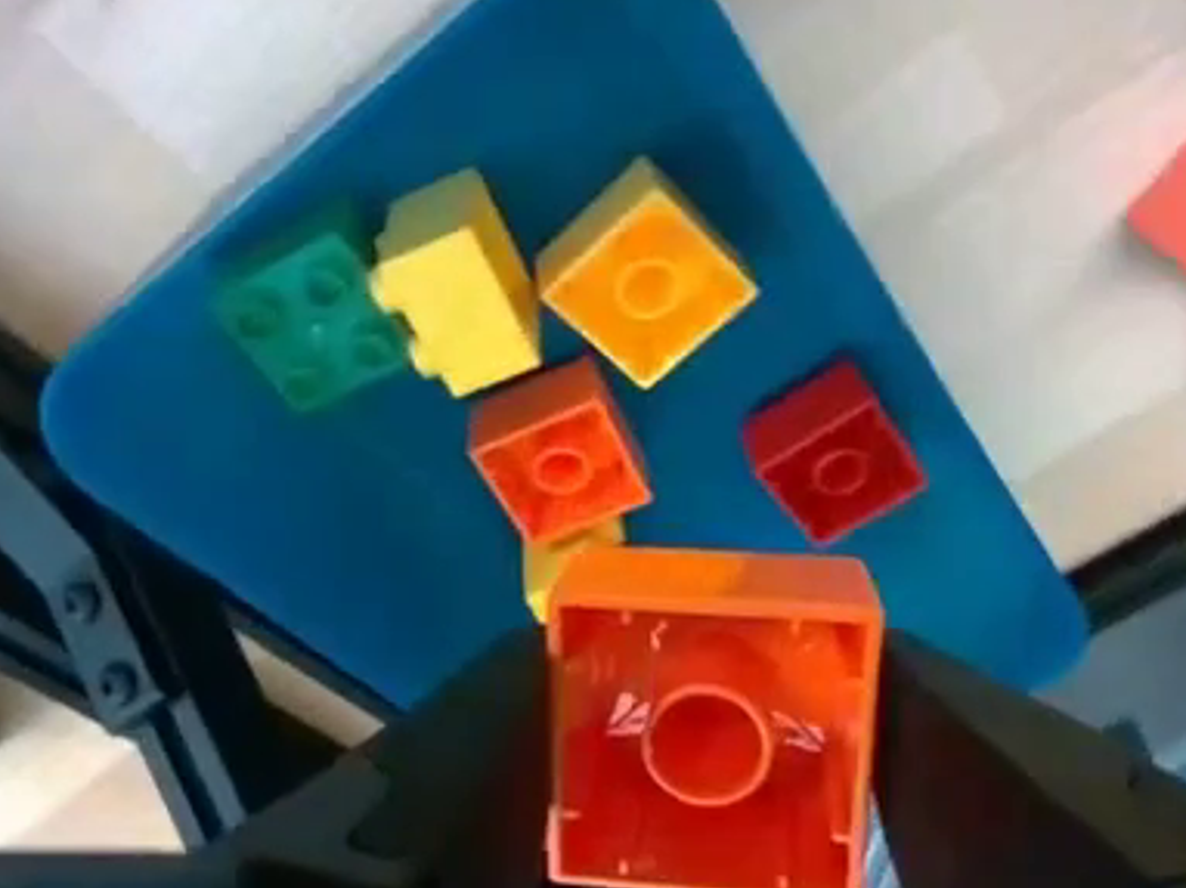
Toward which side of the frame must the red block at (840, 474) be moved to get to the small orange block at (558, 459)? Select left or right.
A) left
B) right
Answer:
A) left
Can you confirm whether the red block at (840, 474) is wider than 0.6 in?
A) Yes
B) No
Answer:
A) Yes
